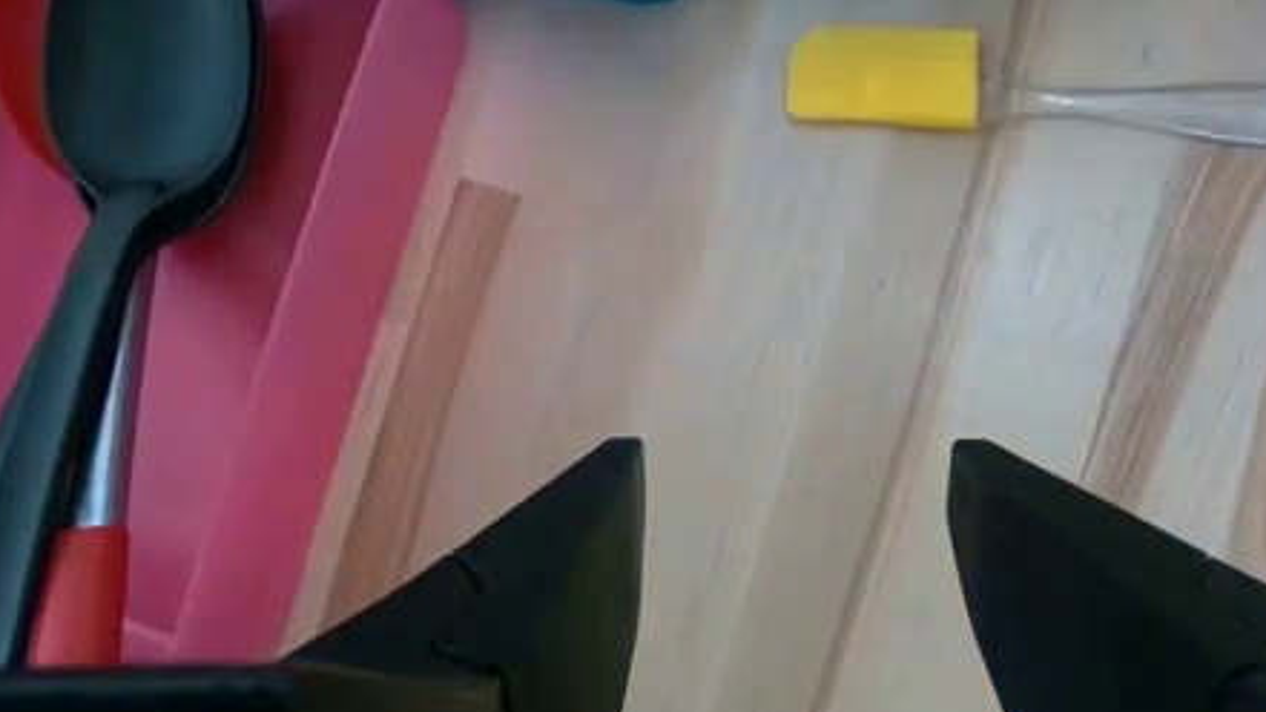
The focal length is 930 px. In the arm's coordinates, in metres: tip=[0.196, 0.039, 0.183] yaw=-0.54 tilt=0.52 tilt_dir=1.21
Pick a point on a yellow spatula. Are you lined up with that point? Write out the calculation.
Yellow spatula: pixel (882, 78)
Spot straight below the gripper: (812, 474)
Error right in the picture ≈ 0.025 m
Error up in the picture ≈ 0.123 m
Picture right, in the arm's axes = (cos(yaw), sin(yaw)) = (cos(-0.54), sin(-0.54)) = (0.858, -0.514)
Picture up, in the arm's axes = (-sin(yaw), cos(yaw)) = (0.514, 0.858)
Move = error right · picture right + error up · picture up = 0.025 · (0.858, -0.514) + 0.123 · (0.514, 0.858) = (0.085, 0.093) m
Goal = tip + move = (0.196, 0.039) + (0.085, 0.093) = (0.281, 0.132) m
Length of the move = √(0.085² + 0.093²) = 0.126 m
Lined up (within 0.02 m)? 0.126 ≥ 0.02, so no
